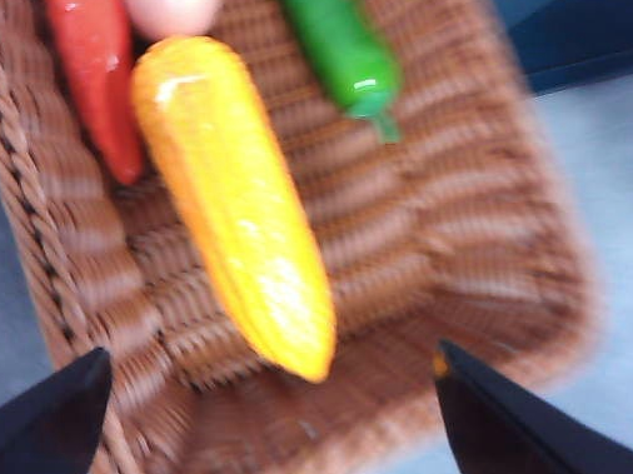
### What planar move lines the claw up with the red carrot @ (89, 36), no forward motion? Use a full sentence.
The sideways and vertical offset from the gripper's axis to the red carrot @ (89, 36) is 0.074 meters left and 0.061 meters up.

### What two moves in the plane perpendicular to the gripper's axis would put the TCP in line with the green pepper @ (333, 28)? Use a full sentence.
The in-plane displacement from the gripper axis to the green pepper @ (333, 28) amounts to 0.025 meters right and 0.064 meters up.

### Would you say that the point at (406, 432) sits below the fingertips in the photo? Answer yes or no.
Yes.

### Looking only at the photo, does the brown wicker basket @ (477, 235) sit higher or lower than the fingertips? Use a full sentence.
In the photo, the brown wicker basket @ (477, 235) appears higher than the fingertips.

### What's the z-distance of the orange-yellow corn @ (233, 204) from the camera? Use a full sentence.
The z-distance from the camera to the orange-yellow corn @ (233, 204) is 0.210 meters.

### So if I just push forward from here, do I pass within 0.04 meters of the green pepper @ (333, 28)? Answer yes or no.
No

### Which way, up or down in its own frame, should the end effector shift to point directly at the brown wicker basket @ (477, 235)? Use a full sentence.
To aim directly at the brown wicker basket @ (477, 235), the end effector must shift, in its own frame, down.

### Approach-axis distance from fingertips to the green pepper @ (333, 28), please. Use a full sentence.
The green pepper @ (333, 28) lies ahead of the gripper tips, along the gripper axis, by 0.157 meters.

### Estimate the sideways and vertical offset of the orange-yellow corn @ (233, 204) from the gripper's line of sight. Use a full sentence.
Lining the jaws up with the orange-yellow corn @ (233, 204) requires a translation of 0.016 meters left and 0.004 meters up.

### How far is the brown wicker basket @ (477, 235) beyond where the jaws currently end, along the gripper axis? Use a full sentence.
The approach depth from the fingertips to the brown wicker basket @ (477, 235) is about 0.127 meters.

